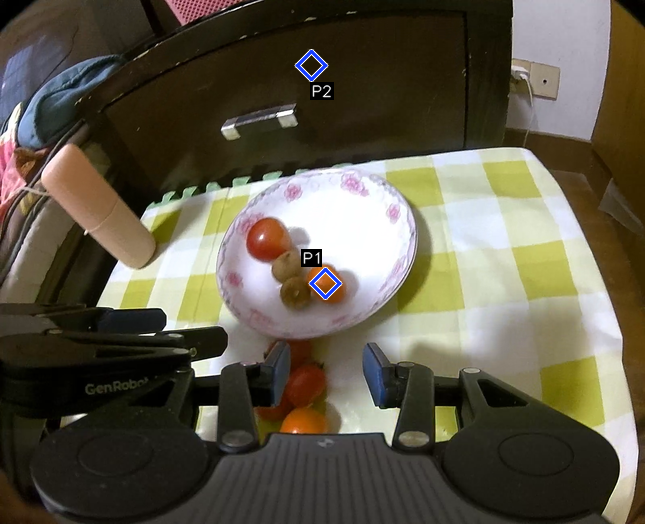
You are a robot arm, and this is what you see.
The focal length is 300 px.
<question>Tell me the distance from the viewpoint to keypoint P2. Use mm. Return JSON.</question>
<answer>{"result_mm": 241}</answer>
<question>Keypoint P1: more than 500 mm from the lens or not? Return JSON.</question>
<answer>{"result": false}</answer>
